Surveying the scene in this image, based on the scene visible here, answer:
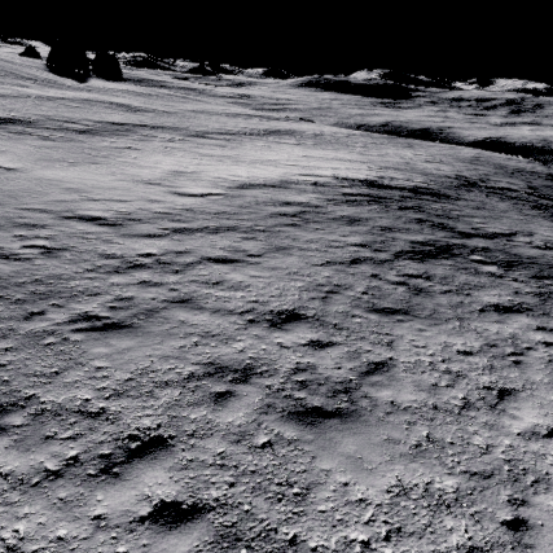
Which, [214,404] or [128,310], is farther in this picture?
[128,310]

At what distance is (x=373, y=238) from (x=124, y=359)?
955 centimetres

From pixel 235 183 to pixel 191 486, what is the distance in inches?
633

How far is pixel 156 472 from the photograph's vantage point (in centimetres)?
473

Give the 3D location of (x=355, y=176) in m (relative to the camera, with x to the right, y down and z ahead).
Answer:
(4.41, -5.41, 23.67)

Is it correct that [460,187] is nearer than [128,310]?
No

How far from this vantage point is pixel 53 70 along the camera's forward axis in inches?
2993

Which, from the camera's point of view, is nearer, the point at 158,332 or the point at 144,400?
the point at 144,400

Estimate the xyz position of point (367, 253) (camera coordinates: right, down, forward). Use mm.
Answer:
(2739, -655, 12561)

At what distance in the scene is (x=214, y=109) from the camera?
59073 millimetres

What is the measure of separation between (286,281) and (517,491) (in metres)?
6.41

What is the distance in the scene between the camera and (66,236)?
1134cm

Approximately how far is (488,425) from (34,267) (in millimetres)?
9611

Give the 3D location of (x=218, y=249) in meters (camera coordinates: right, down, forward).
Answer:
(-1.59, -0.70, 11.61)

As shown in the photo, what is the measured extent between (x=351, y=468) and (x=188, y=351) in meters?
3.38

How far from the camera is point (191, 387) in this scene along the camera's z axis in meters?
6.17

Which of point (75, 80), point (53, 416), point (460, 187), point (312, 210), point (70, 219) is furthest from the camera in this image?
point (75, 80)

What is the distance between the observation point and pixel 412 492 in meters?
4.77

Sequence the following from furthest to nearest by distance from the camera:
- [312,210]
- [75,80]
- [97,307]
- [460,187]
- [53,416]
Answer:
1. [75,80]
2. [460,187]
3. [312,210]
4. [97,307]
5. [53,416]

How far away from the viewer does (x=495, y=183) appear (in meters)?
29.1

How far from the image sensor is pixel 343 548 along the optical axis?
13.2ft

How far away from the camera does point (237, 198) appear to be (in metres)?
16.8

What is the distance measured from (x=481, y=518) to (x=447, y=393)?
7.83ft
